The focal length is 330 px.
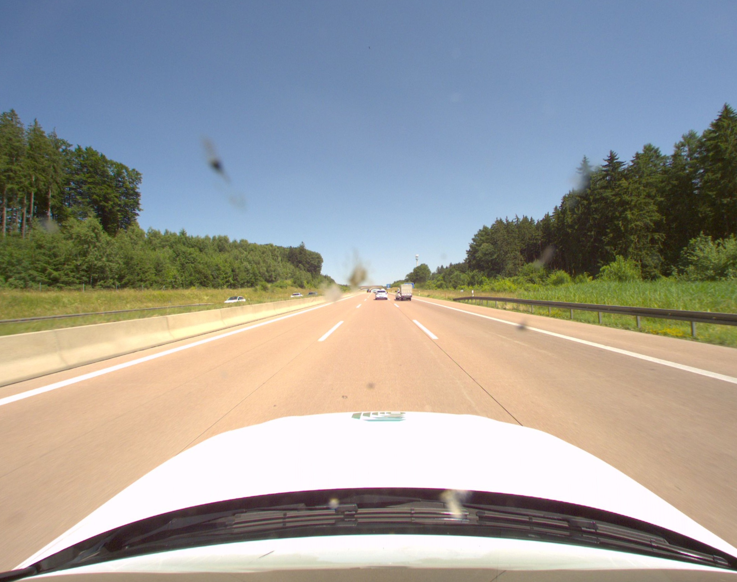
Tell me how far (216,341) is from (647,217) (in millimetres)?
65265

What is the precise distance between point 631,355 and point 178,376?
358 inches

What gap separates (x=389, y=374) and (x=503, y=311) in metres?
16.3

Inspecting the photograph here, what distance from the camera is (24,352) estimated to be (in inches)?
246

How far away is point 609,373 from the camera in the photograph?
5.61m

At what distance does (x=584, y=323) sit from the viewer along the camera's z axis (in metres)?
13.1

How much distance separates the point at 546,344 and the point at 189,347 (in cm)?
944

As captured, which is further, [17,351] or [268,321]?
[268,321]

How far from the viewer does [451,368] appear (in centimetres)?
612

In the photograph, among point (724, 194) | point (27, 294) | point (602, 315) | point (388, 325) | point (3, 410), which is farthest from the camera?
point (724, 194)

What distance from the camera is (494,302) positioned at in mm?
26799

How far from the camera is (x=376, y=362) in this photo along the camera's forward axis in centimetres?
683

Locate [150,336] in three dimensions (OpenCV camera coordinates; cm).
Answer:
(-619, 128, 951)

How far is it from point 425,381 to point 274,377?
2.59 meters

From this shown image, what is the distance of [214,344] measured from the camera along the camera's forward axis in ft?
31.2

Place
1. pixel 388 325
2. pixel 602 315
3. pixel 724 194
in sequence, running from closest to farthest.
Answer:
pixel 388 325 < pixel 602 315 < pixel 724 194

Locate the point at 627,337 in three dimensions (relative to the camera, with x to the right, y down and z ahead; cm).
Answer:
(742, 131, 938)

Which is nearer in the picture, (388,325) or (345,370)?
(345,370)

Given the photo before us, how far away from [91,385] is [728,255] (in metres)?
34.9

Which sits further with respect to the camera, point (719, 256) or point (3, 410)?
point (719, 256)

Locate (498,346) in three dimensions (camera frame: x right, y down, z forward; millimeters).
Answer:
(3275, 1387, 8286)

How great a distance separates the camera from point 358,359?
714 cm

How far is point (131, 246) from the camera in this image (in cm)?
6566
